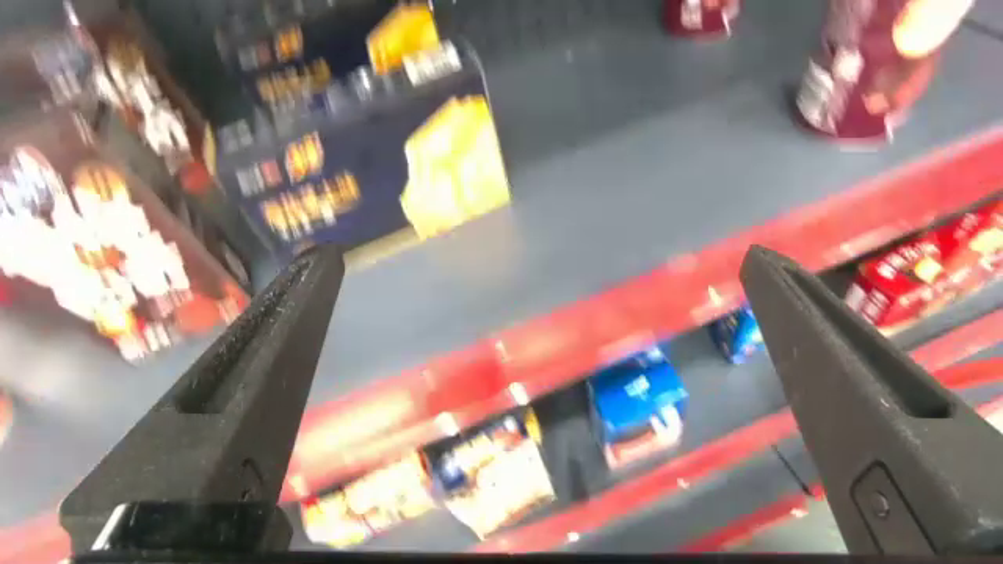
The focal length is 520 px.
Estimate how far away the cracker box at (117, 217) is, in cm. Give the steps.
Actual size ~ 8.6 cm
Opposite edges: (35, 282), (171, 177)
Apparent size = sqrt((171 - 35)**2 + (282 - 177)**2) = 172 px
Distance from the camera = focal length * actual size / apparent size = 520 * 8.6 / 172 = 26.0 cm
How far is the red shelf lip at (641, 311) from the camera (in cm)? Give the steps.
Actual size ~ 3.9 cm
Opposite edges: (629, 281), (653, 341)
Apparent size = sqrt((653 - 629)**2 + (341 - 281)**2) = 65 px
Distance from the camera = focal length * actual size / apparent size = 520 * 3.9 / 65 = 31.2 cm
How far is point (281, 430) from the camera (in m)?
0.09
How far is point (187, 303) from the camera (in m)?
0.31
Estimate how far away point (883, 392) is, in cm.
7.9
